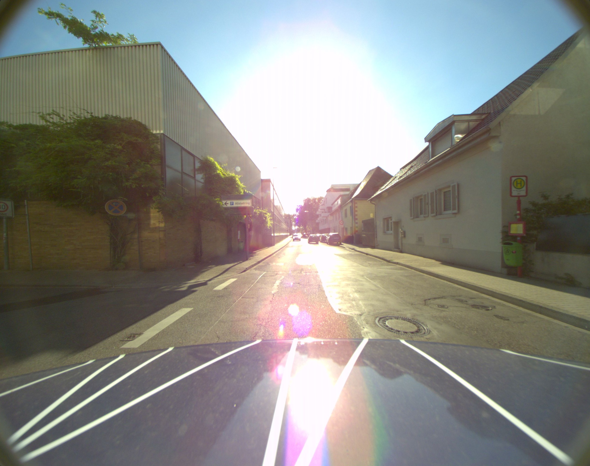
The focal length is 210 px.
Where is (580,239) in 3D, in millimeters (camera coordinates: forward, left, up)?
(5038, -6904, -104)

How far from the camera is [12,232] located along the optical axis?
8.54 metres

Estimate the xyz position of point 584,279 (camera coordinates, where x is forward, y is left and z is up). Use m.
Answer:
(4.93, -6.86, -1.06)

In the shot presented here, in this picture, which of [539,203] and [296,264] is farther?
[296,264]

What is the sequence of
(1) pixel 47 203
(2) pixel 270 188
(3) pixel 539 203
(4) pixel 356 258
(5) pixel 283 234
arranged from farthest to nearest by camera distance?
(5) pixel 283 234, (2) pixel 270 188, (4) pixel 356 258, (1) pixel 47 203, (3) pixel 539 203

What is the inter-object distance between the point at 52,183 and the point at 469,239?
14530 mm

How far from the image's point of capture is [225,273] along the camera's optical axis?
28.9 ft

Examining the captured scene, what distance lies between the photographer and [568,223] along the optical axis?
5.33 meters

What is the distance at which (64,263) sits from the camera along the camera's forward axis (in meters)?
8.44

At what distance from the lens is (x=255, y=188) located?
2244 centimetres

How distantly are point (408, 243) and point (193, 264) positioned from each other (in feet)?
41.0

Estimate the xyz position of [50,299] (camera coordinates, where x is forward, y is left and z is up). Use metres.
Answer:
(5.61, 6.66, -1.74)

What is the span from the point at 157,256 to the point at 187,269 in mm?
1389

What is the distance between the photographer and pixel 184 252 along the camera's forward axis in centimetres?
950

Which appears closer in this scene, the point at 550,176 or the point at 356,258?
the point at 550,176

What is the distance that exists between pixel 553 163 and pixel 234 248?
16.0 meters

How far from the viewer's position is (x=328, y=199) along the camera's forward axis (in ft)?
193

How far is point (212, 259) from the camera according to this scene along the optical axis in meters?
12.2

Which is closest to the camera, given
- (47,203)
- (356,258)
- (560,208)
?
(560,208)

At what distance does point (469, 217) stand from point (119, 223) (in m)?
13.7

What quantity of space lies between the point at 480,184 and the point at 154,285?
1199 centimetres

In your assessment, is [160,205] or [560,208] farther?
[160,205]

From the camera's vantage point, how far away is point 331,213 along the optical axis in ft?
167
